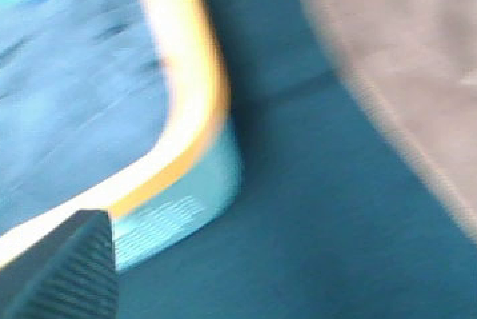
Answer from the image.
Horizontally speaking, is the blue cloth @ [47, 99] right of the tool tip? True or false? False.
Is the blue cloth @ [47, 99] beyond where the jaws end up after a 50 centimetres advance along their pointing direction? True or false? False.
